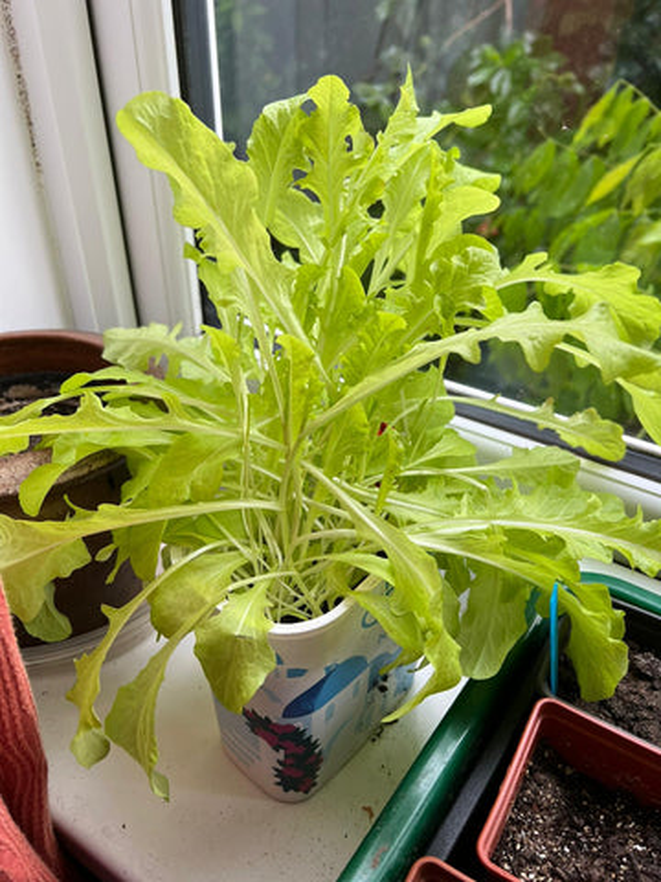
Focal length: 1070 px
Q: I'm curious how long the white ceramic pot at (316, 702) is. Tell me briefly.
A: Measured end to end, the white ceramic pot at (316, 702) is approximately 12.0 cm.
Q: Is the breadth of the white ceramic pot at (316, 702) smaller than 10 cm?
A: yes
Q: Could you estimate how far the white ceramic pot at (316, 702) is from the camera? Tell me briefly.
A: From the lens, the white ceramic pot at (316, 702) is about 62.4 cm away.
